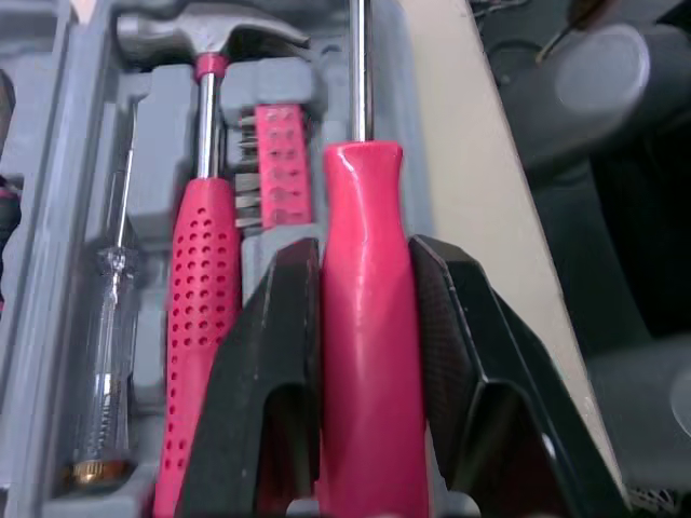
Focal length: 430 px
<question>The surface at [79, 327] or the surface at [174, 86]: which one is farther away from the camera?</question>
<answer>surface at [174, 86]</answer>
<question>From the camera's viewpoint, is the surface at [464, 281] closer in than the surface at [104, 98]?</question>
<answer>yes</answer>
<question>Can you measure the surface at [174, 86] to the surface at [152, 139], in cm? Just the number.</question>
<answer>2.1</answer>
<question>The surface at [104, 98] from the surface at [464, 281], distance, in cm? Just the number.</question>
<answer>13.0</answer>
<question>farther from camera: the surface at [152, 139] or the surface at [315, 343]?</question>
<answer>surface at [152, 139]</answer>
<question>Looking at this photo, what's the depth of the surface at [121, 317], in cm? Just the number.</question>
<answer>11.9</answer>
